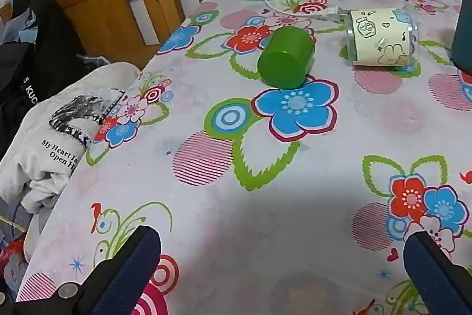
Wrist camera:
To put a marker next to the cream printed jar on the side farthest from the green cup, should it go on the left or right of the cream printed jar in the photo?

right

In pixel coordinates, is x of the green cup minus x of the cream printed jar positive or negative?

negative

